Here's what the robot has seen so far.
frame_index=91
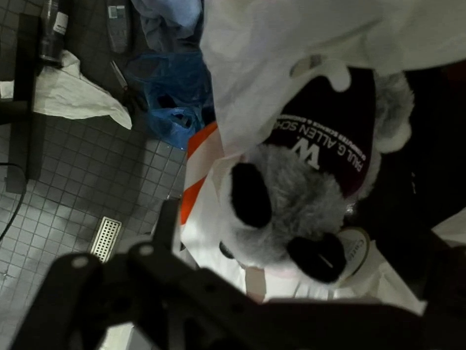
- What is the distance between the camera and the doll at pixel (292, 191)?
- From the look of it, the doll at pixel (292, 191) is 7.3 inches from the camera.
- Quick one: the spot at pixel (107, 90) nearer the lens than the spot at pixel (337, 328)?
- no
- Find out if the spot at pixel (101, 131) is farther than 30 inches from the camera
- yes
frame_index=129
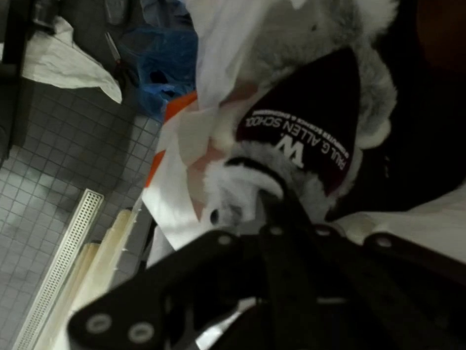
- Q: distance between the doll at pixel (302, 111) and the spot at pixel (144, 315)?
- Straight-line distance, the doll at pixel (302, 111) to the spot at pixel (144, 315): 5.1 inches.
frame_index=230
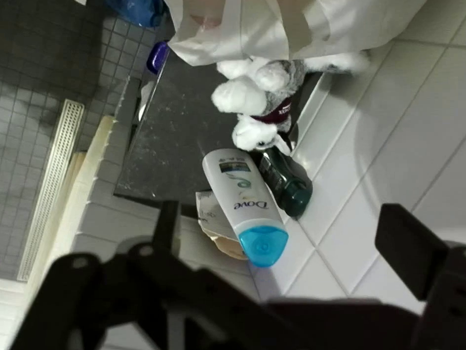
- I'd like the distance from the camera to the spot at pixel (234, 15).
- The spot at pixel (234, 15) lies at roughly 11.7 inches from the camera.
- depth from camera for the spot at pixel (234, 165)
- The spot at pixel (234, 165) sits 19.0 inches from the camera.
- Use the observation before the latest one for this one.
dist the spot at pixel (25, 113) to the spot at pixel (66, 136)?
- distance from the spot at pixel (25, 113) to the spot at pixel (66, 136) is roughly 6.0 inches
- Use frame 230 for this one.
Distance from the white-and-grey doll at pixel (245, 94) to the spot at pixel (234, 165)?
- The Euclidean distance from the spot at pixel (234, 165) to the white-and-grey doll at pixel (245, 94) measures 4.0 inches.
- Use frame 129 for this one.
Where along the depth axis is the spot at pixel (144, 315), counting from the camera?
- The image puts the spot at pixel (144, 315) at a depth of 3.4 inches.
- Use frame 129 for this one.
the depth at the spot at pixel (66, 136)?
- The distance between the lens and the spot at pixel (66, 136) is 48.3 inches.
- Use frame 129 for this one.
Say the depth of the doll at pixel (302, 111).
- From the look of it, the doll at pixel (302, 111) is 7.2 inches from the camera.
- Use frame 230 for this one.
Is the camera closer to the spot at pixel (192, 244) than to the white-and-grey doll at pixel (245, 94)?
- no
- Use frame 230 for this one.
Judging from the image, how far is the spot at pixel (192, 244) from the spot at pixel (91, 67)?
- A string stretched from the spot at pixel (192, 244) to the spot at pixel (91, 67) would measure 39.6 inches.
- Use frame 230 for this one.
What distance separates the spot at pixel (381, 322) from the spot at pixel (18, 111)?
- From the spot at pixel (381, 322) to the spot at pixel (18, 111) it is 58.2 inches.
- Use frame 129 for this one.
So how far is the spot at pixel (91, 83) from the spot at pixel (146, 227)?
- The segment joining the spot at pixel (91, 83) and the spot at pixel (146, 227) has a length of 22.7 inches.
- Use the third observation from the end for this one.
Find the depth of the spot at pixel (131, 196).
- From the look of it, the spot at pixel (131, 196) is 50.4 inches from the camera.
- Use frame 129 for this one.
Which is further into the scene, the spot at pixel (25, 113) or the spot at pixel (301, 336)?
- Out of the spot at pixel (25, 113) and the spot at pixel (301, 336), the one further from the camera is the spot at pixel (25, 113).
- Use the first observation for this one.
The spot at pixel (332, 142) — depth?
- The camera is separated from the spot at pixel (332, 142) by 7.8 inches.
